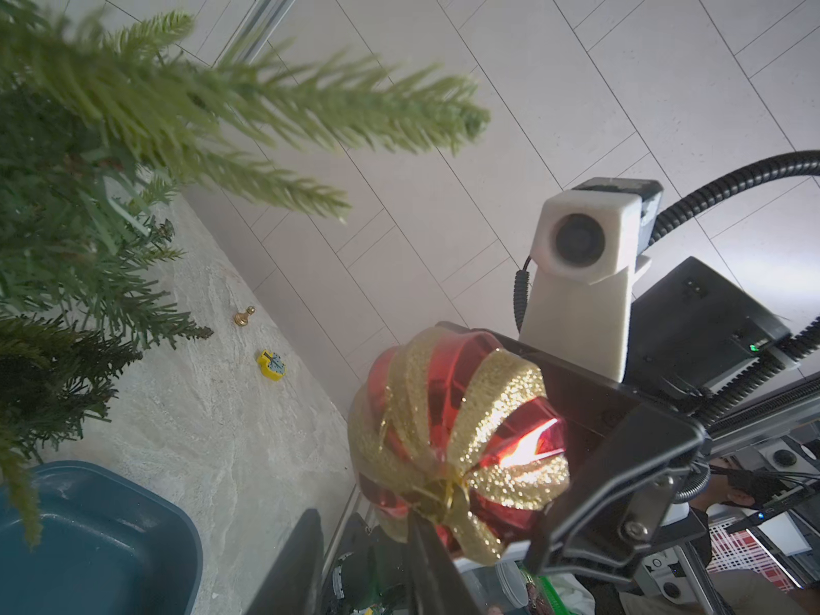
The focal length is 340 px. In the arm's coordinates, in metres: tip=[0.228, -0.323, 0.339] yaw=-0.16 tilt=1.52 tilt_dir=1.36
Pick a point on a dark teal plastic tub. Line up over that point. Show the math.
Dark teal plastic tub: pixel (115, 560)
Going straight down, the gripper lands: below the picture
Offset right in the picture ~ 0.018 m
Offset up in the picture ~ 0.104 m
Picture right, in the arm's axes = (cos(yaw), sin(yaw)) = (cos(-0.16), sin(-0.16)) = (0.987, -0.159)
Picture up, in the arm's axes = (-sin(yaw), cos(yaw)) = (0.159, 0.987)
Move = offset right * picture right + offset up * picture up = 0.018 * (0.987, -0.159) + 0.104 * (0.159, 0.987) = (0.034, 0.100) m
Target = tip + move = (0.228, -0.323) + (0.034, 0.100) = (0.262, -0.223) m
Distance to move = sqrt(0.034**2 + 0.100**2) = 0.106 m
Lined up already (within 0.02 m)? 0.106 >= 0.02, so no
